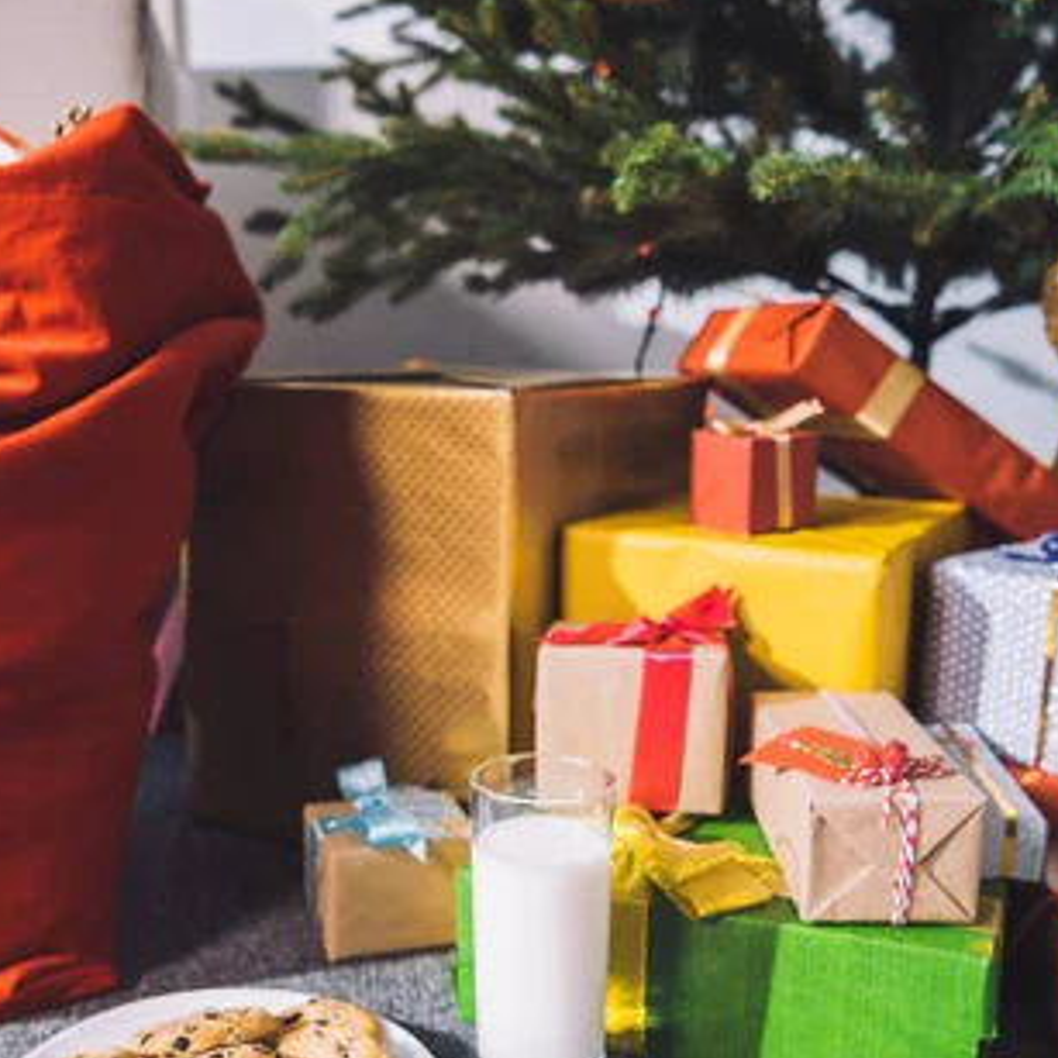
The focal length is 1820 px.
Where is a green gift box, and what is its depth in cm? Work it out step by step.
Position in the image: (815, 994)
Edges: (463, 945), (994, 1021)
Apparent size = sqrt((994 - 463)^2 + (1021 - 945)^2) = 536 px
Physical size ≈ 25.9 cm
Distance = focal length * physical size / apparent size = 1820 * 25.9 / 536 = 87.9 cm
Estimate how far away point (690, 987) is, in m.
0.910
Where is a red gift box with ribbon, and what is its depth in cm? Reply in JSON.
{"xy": [880, 415], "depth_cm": 113.7}
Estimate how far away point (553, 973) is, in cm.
84.6
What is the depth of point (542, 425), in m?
1.095
